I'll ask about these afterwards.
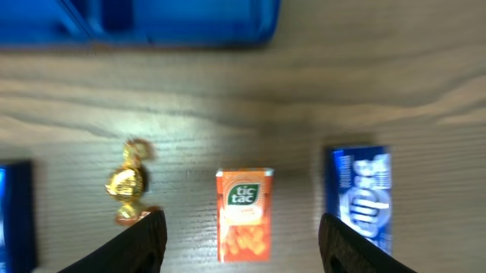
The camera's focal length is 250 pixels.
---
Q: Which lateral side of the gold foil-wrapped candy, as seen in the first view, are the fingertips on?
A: right
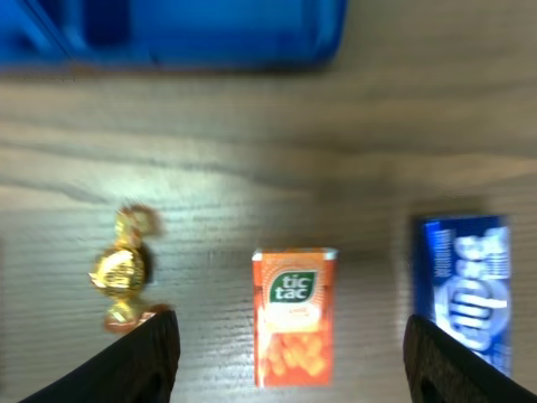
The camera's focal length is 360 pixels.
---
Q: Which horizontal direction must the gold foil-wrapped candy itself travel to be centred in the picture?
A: right
